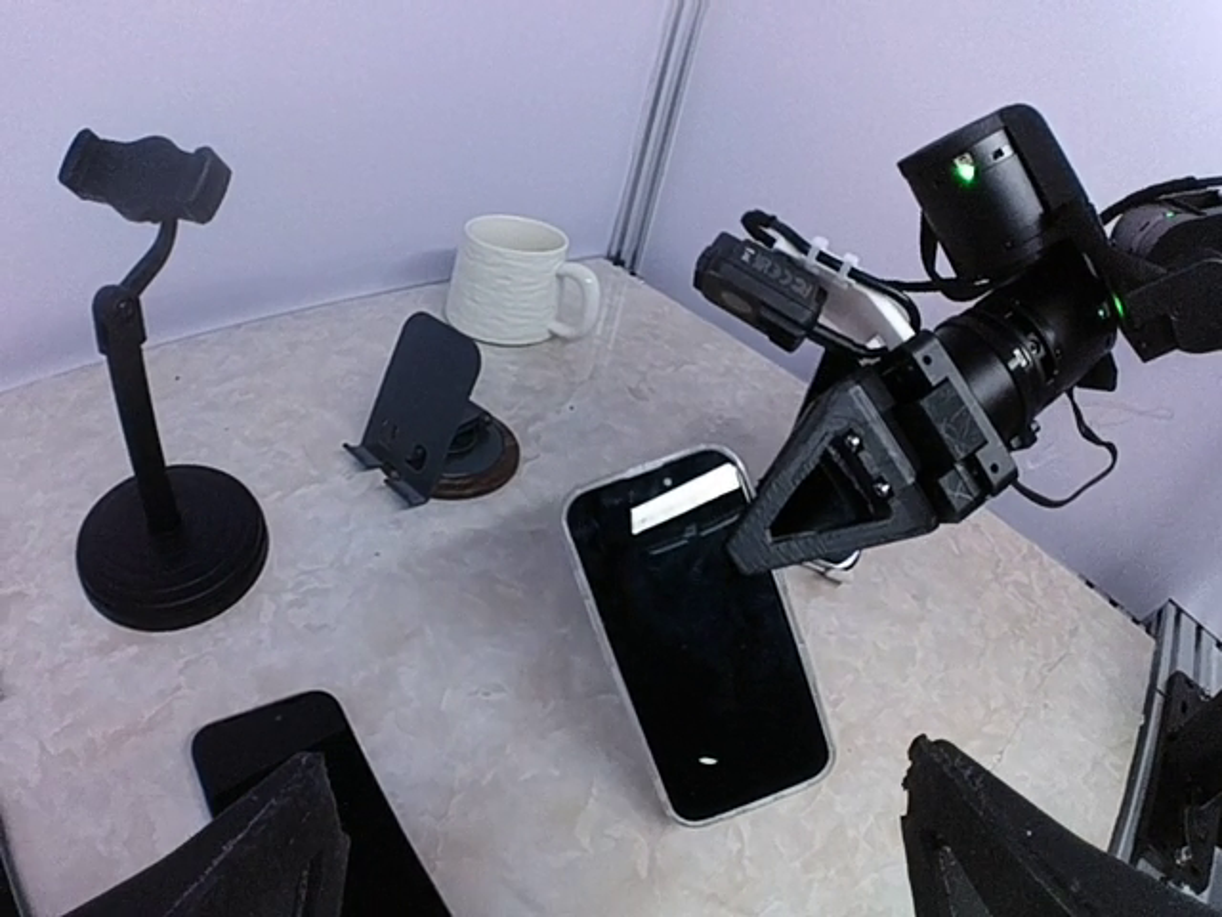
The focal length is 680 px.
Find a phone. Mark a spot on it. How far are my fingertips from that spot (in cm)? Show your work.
Where the fingertips would meet: at (621, 793), depth ≈ 9.4 cm
Phone: at (701, 644), depth ≈ 25.1 cm
Ahead = object depth - fingertip depth = 25.1 - 9.4 = 15.7 cm
Right of the fingertips ≈ 3.3 cm
Down from the fingertips ≈ 2.0 cm
Straight-line distance = sqrt(ahead^2 + right^2 + down^2) = sqrt(15.7^2 + 3.3^2 + 2.0^2) = 16.2 cm
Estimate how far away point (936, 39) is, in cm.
48.6
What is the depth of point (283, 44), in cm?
41.0
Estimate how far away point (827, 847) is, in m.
0.26
